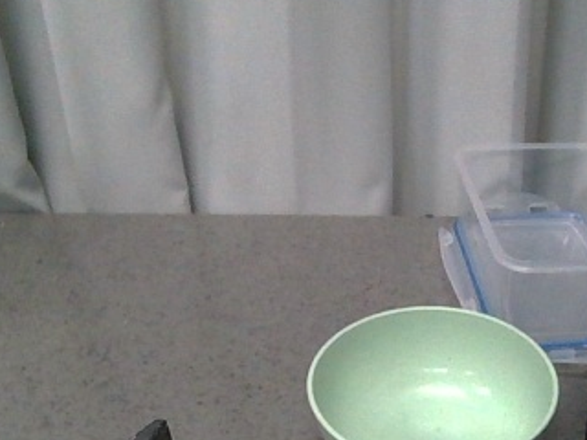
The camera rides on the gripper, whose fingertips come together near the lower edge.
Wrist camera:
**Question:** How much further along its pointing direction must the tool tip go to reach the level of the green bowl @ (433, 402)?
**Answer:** roughly 0.278 metres

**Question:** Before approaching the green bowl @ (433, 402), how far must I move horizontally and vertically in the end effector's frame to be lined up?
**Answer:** right 0.010 metres, down 0.227 metres

